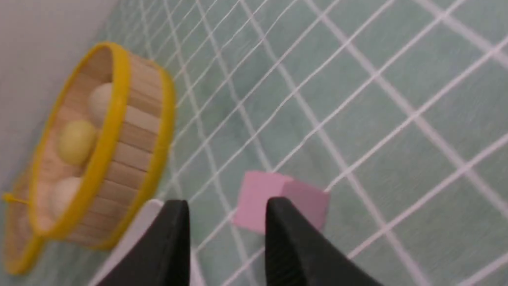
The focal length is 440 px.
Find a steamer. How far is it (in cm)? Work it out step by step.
Position in the image: (129, 138)
Opposite edges: (53, 240), (152, 61)
Span in the image = sqrt((152 - 53)**2 + (240 - 61)**2) = 205 px
Actual span ~ 20.5 cm
Distance from the camera = focal length * actual span / span in the image = 440 * 20.5 / 205 = 44.0 cm
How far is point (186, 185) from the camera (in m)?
0.383
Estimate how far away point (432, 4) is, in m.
0.247
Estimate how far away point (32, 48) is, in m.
0.827
